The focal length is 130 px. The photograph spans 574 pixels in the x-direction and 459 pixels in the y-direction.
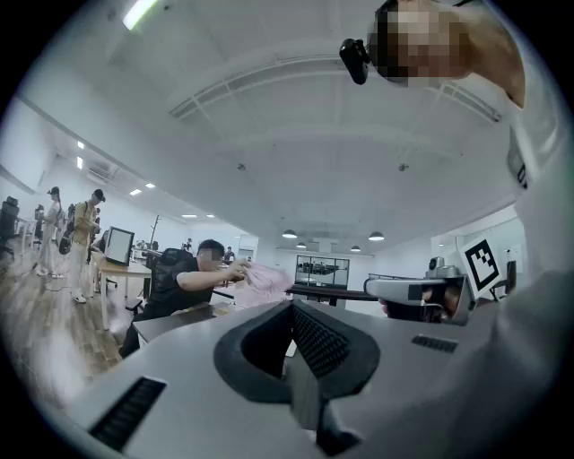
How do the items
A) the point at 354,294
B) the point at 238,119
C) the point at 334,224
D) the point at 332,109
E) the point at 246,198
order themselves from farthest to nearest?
the point at 334,224
the point at 246,198
the point at 238,119
the point at 332,109
the point at 354,294

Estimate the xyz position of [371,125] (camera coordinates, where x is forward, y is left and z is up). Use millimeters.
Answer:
(1712, -1406, 1786)

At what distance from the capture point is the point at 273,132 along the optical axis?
2229mm

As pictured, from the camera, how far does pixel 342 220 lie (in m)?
4.83

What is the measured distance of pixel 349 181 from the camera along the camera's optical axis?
3.06 metres

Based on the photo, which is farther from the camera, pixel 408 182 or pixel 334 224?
pixel 334 224

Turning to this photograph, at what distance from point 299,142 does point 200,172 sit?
7.106ft

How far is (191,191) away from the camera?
2464 millimetres

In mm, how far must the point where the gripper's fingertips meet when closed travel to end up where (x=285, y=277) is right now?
627

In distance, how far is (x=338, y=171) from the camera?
2.87 meters

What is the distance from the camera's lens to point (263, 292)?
25.10 inches

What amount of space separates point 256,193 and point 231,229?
2.45m

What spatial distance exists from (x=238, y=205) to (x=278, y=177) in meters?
1.45

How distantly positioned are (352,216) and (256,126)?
12.746 feet

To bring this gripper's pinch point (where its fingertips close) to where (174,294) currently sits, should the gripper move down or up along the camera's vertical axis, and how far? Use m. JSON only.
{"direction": "down", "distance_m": 0.417}

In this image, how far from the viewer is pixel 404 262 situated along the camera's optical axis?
3811 millimetres

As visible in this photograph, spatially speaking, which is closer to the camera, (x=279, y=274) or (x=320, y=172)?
(x=279, y=274)

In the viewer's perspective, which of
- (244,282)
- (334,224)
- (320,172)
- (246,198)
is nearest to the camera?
(244,282)

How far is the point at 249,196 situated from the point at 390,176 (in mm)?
3889

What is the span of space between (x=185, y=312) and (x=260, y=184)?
11.708ft

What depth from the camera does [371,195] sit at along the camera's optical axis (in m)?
3.30

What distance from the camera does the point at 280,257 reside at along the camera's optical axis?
7.24m

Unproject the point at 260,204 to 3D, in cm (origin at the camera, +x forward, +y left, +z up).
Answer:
(474.7, 97.1, 95.2)

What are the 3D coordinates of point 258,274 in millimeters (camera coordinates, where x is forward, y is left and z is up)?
(649, 144, -216)

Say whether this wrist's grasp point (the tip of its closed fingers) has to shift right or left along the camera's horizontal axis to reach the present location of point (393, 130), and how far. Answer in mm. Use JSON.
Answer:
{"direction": "right", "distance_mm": 1788}

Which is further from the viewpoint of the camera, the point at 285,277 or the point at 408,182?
the point at 408,182

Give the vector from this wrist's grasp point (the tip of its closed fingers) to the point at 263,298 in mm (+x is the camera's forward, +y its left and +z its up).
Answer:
(524, 130, -281)
